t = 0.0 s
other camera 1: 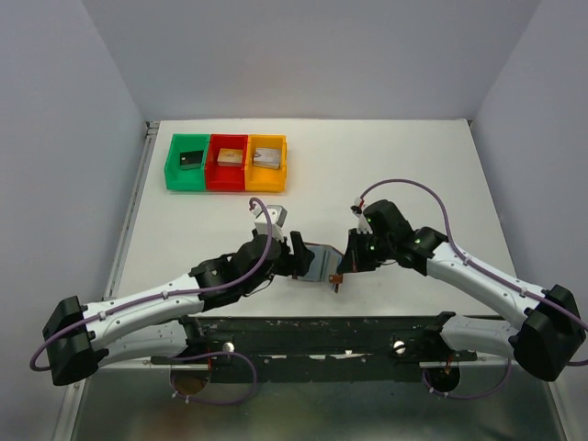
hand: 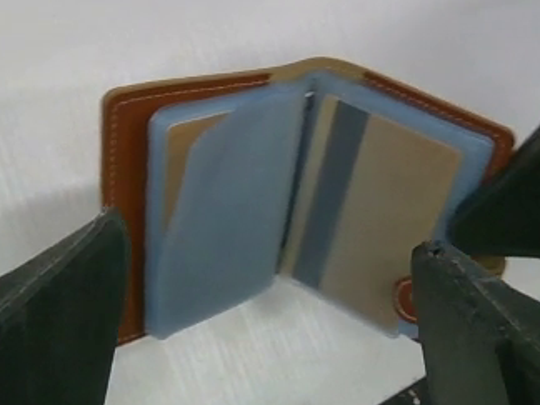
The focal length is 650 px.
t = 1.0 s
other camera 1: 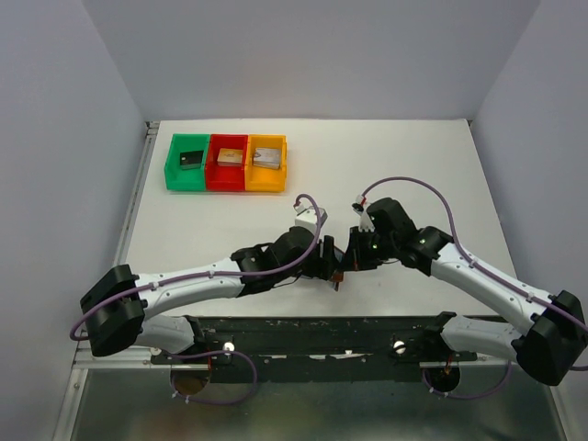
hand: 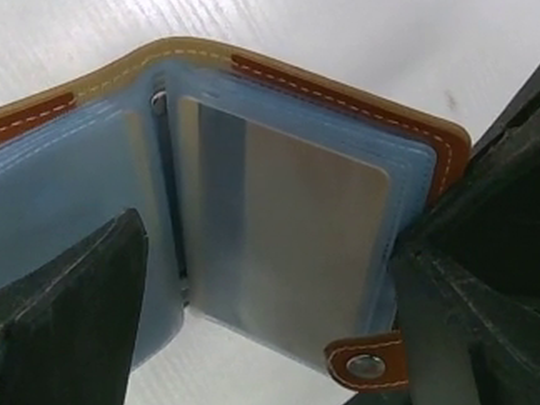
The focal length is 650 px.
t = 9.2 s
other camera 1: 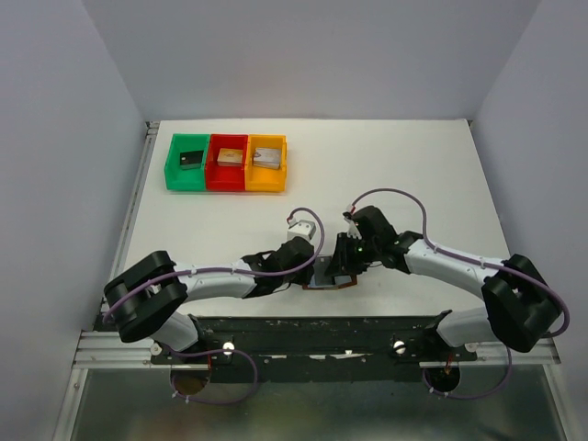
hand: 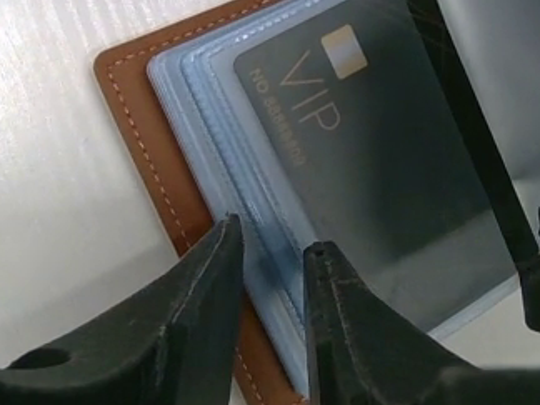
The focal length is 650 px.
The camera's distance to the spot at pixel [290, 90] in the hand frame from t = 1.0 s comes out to 14.2 centimetres.
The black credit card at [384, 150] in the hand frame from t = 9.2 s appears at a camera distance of 15.9 centimetres.
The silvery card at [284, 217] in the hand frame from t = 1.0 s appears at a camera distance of 16.1 centimetres.
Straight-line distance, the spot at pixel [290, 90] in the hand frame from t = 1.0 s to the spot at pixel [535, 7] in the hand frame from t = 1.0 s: 24.3 centimetres.
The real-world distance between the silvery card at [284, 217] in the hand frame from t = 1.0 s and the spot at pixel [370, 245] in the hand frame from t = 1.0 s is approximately 2.3 centimetres.
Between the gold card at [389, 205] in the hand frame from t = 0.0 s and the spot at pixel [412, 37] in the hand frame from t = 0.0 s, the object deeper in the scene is the spot at pixel [412, 37] in the hand frame from t = 0.0 s.
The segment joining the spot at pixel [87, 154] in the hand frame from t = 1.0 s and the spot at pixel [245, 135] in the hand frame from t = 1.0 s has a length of 3.6 centimetres.
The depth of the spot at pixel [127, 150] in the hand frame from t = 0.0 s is 19.3 centimetres.
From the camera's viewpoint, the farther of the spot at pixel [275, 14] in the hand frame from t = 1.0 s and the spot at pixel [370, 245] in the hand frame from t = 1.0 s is the spot at pixel [275, 14] in the hand frame from t = 1.0 s.
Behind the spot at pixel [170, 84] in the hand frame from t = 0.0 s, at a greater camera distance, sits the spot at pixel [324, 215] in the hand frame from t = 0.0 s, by 5.3 centimetres.
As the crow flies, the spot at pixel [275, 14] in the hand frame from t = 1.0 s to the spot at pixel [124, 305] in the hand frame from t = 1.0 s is 17.4 centimetres.
